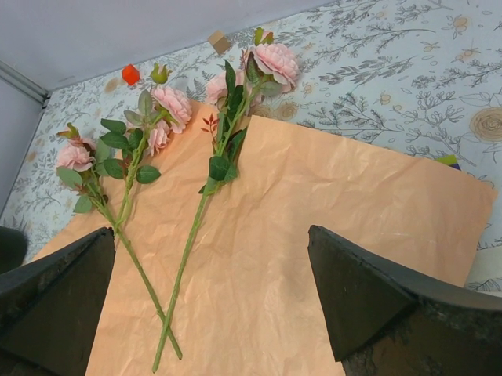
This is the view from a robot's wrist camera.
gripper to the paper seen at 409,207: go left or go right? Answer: right
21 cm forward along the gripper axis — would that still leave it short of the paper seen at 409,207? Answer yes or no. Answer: no
